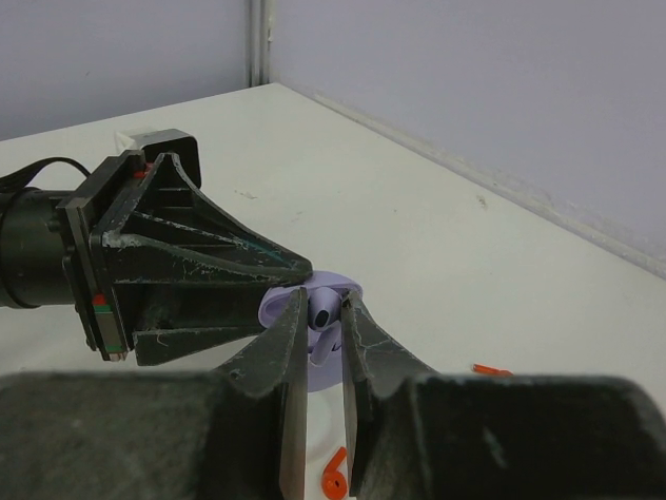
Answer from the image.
* **Euclidean distance the lavender earbud seen at (322, 313) to pixel (14, 295):** 0.141 m
* **depth order the red earbud seen at (334, 479) vs the lavender earbud seen at (322, 313) - farther:** the red earbud
* **camera-to-pixel (14, 295) distance:** 0.182 m
